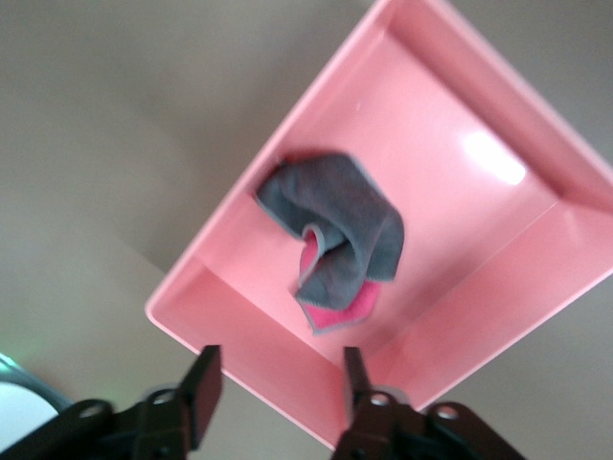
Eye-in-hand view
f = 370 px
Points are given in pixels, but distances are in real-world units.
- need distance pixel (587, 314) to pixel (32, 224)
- It's about 612 mm.
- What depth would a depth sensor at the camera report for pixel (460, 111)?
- 322 mm from the camera.
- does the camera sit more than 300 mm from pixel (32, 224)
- Yes.
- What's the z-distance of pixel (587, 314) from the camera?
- About 377 mm from the camera.
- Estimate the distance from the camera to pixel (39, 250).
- Around 432 mm.
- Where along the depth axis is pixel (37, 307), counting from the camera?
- 465 mm or so.
